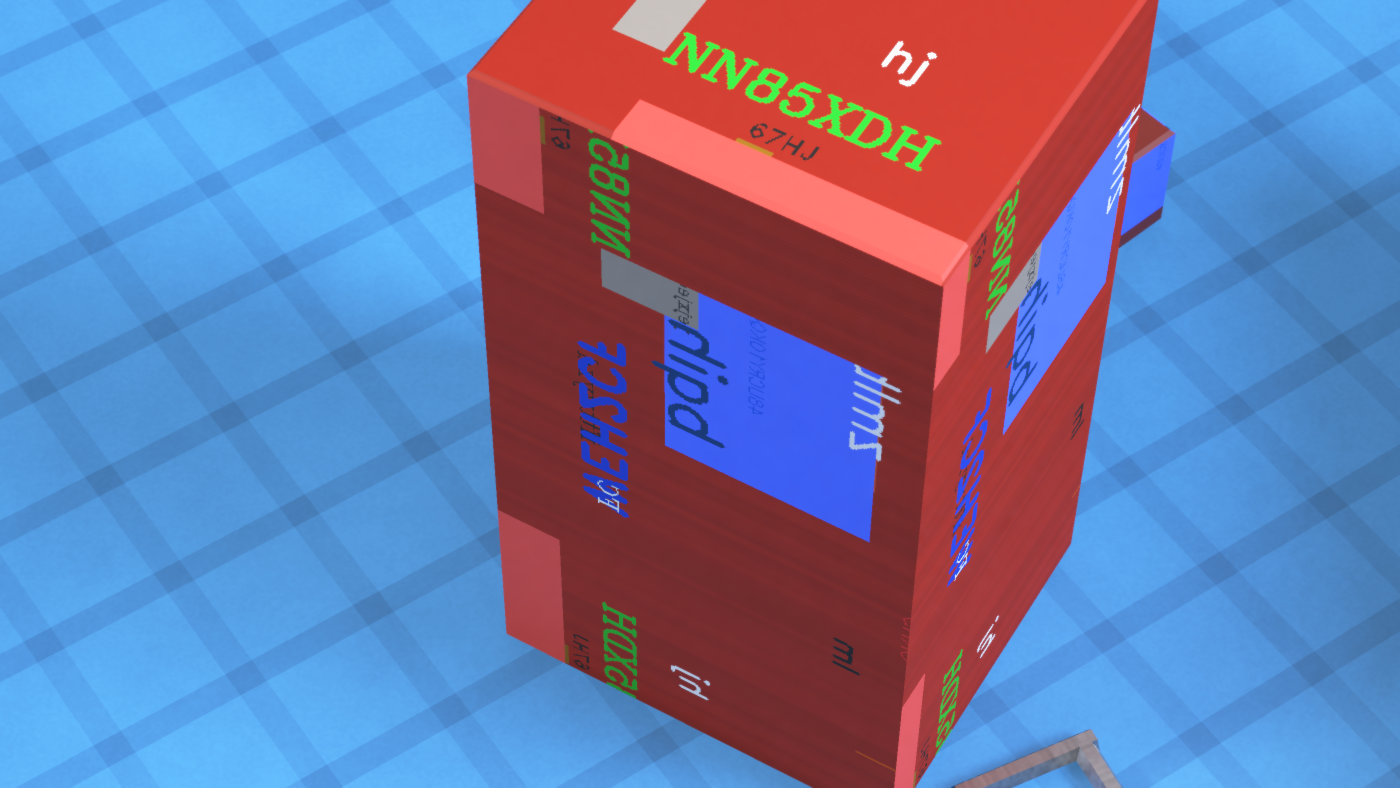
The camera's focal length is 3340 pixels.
Could you work out the distance between the spot at pixel [275, 459] and the spot at pixel [911, 43]?
A: 16.7 centimeters B: 3.5 centimeters C: 7.6 centimeters
A
how far away is the spot at pixel [176, 441] from the camera in this shot
A: 233.5 centimeters B: 56.0 centimeters C: 90.2 centimeters D: 145.1 centimeters
B
Given the spot at pixel [186, 736] and the spot at pixel [833, 122], return the one farther from the camera.
A: the spot at pixel [833, 122] B: the spot at pixel [186, 736]
B
Which is the far one, the spot at pixel [23, 763] or the spot at pixel [911, 43]?
A: the spot at pixel [23, 763] B: the spot at pixel [911, 43]
A
As seen in the photo, which lies farther from the camera: the spot at pixel [829, 179] or the spot at pixel [275, 459]?
A: the spot at pixel [829, 179] B: the spot at pixel [275, 459]
B
Next, the distance between the spot at pixel [186, 736] and the spot at pixel [23, 763].
A: 4.3 centimeters B: 2.5 centimeters C: 11.9 centimeters D: 7.1 centimeters
B
